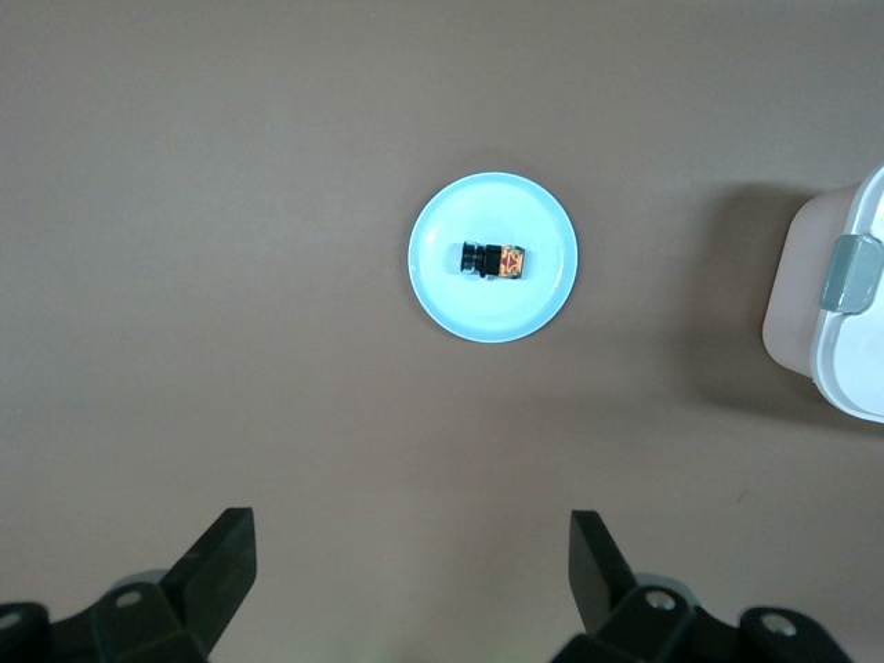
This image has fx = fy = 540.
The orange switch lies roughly 0.44 m from the fingertips.
